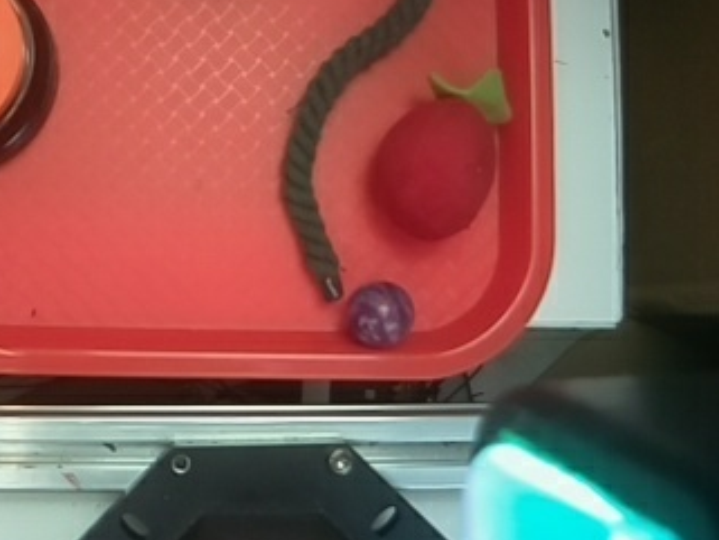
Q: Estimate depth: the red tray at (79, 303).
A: 27.9 cm.
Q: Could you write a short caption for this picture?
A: A rope, a red fruit-like toy and a small marbled ball lie in a tray.
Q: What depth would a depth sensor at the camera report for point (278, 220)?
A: 29.9 cm.
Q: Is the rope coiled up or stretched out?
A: Stretched out in a curve
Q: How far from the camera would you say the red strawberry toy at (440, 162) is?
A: 28.0 cm.
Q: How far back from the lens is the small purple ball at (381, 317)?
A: 29.0 cm.
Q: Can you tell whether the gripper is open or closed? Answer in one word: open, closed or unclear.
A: Unclear
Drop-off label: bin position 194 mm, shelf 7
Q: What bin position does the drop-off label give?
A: 194 mm
